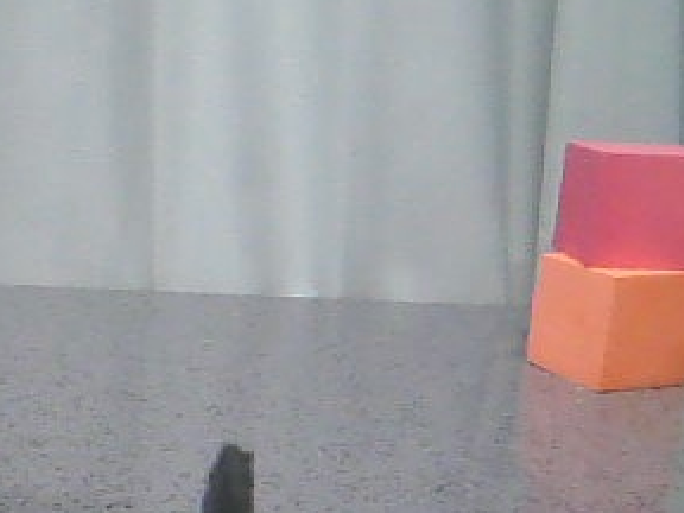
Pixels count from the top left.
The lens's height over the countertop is 17.7 cm.
